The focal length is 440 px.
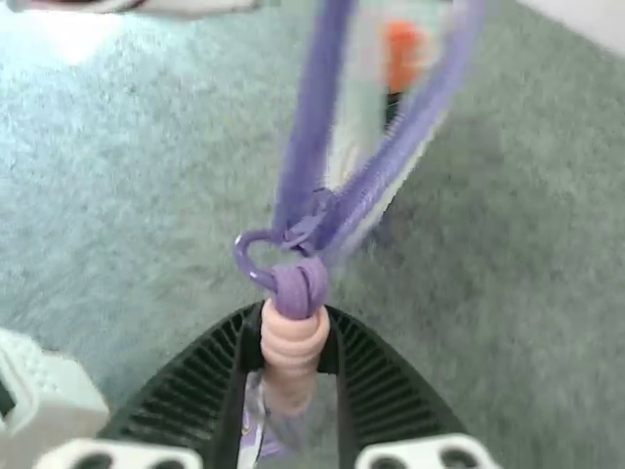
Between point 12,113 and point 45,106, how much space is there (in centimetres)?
2.8

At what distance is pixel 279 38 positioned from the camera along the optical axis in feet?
1.33

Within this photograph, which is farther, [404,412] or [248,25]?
[248,25]

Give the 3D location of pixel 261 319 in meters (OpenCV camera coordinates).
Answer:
(-0.016, 0.022, 0.115)

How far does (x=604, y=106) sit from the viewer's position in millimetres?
374

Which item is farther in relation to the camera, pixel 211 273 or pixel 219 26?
pixel 219 26

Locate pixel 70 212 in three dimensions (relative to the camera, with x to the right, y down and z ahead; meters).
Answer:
(-0.185, -0.017, 0.325)

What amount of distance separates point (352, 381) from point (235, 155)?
279 millimetres

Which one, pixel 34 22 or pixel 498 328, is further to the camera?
pixel 34 22

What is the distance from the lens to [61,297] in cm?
29.7

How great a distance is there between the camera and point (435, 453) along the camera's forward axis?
0.07m

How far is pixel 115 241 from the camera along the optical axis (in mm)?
315

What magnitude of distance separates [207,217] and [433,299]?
171 millimetres

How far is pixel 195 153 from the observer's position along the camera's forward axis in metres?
0.35

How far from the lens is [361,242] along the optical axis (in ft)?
1.03

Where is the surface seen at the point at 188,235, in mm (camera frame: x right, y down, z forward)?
(-96, 1, 318)

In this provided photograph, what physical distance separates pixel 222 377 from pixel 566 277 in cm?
28.4

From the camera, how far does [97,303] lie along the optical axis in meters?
0.30

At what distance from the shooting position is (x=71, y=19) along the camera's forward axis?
1.365ft

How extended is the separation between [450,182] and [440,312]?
104mm

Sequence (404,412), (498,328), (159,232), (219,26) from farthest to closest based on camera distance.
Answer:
(219,26), (159,232), (498,328), (404,412)

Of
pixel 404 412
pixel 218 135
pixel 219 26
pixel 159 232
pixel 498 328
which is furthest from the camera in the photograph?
pixel 219 26

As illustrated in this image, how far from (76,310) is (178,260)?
0.07 metres
